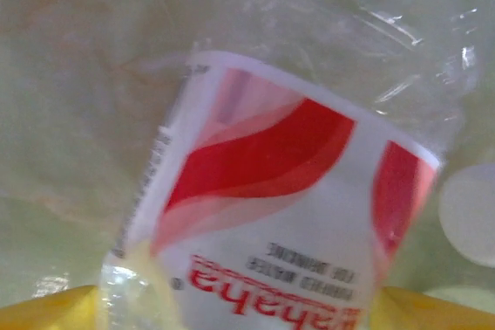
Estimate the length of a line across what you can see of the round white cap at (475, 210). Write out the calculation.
Physical size ≈ 3.1 cm
Opposite edges: (475, 166), (475, 263)
Size in the image = 263 − 166 = 97 px
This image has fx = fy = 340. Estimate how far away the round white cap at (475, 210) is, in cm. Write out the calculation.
Distance from the camera = focal length × physical size / size in the image = 340 × 3.1 / 97 = 10.9 cm
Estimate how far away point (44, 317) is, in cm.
7.1
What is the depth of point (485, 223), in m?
0.104
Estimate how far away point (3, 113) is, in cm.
10.5
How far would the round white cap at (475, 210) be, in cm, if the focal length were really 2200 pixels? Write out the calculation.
Distance from the camera = focal length × physical size / size in the image = 2200 × 3.1 / 97 = 70.3 cm
